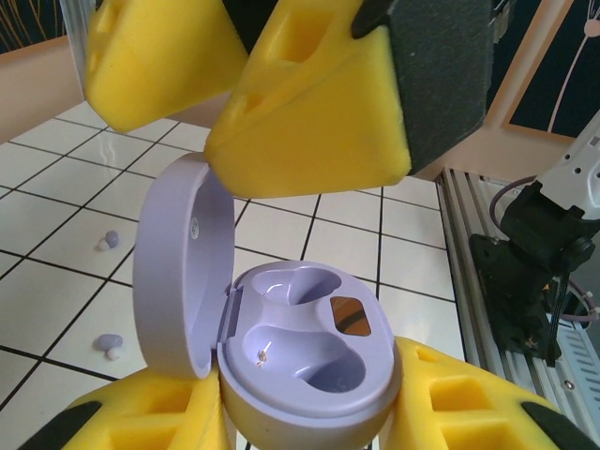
(1) What's nearer the camera in this picture, pixel <191, 117> or pixel <299, 17>?
Solution: Pixel <299, 17>.
(2) Taking 30 cm as the threshold, is pixel <519, 255> beyond it from the camera? True or false?
Solution: True.
(3) Which would the camera see as farther away: pixel <446, 432> or pixel <62, 251>?
Solution: Pixel <62, 251>.
(4) Find the distance between pixel <327, 24> and the camera. (Unit: cm)
Solution: Around 6.5 cm.
(5) Estimate how far from the lens pixel <559, 262> is. (Unit: cm)
Solution: Around 39.1 cm.
